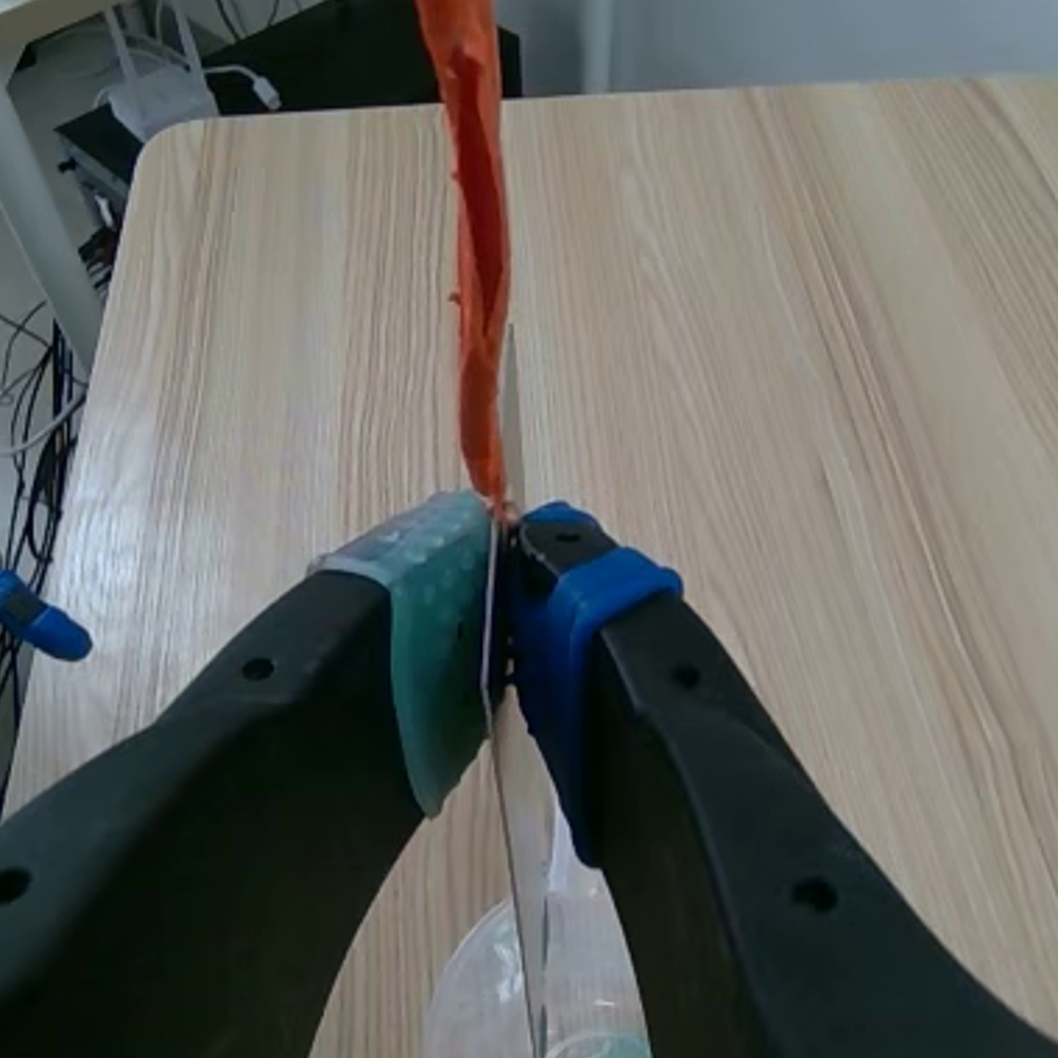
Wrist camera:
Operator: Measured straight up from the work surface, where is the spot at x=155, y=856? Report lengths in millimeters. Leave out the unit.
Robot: 325
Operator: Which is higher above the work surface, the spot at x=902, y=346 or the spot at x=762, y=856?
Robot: spot at x=762, y=856
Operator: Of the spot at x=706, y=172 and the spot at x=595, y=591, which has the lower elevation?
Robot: spot at x=706, y=172
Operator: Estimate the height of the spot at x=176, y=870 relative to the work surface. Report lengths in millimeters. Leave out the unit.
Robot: 322
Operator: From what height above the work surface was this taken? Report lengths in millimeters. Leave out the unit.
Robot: 394
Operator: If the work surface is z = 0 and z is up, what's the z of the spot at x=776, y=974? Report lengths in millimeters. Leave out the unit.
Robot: 331
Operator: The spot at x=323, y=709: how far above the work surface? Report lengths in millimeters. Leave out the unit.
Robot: 312
